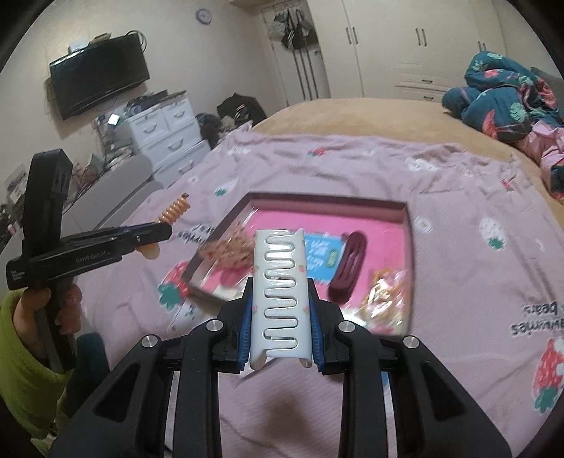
Which is nearest the camera out of the point at (418, 299) and the point at (159, 153)?
(1) the point at (159, 153) (2) the point at (418, 299)
=> 2
Which is nearest the camera out of the point at (167, 174) and the point at (146, 330)?
(1) the point at (167, 174) (2) the point at (146, 330)
=> 2
Which is nearest the camera out of the point at (280, 299) and the point at (380, 342)?
(1) the point at (380, 342) (2) the point at (280, 299)
=> 1
Depth estimate for the point at (288, 78), please.
(1) 593cm (2) 272cm
=> 2
